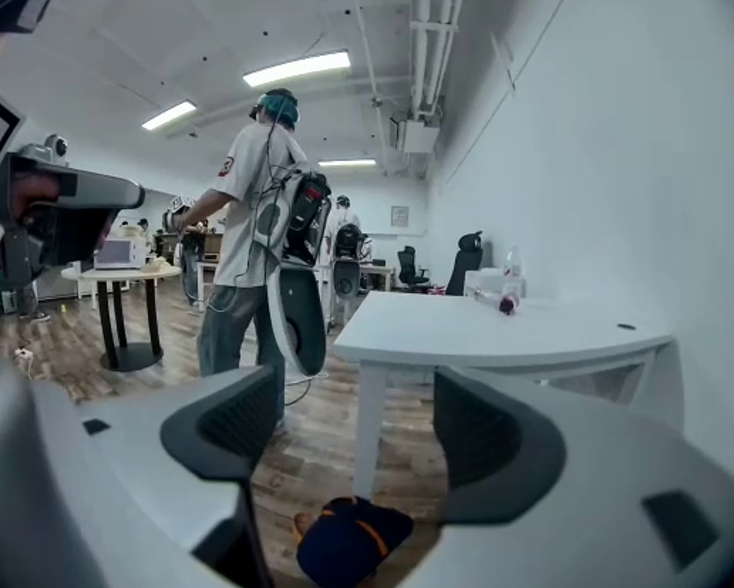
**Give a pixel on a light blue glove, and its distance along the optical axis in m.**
not in view

**Need depth of the surface at (317, 422) from the camera. Use m.**
1.11 m

**At what distance from the camera does the table at (497, 329) appear? Use m.**
0.47 m

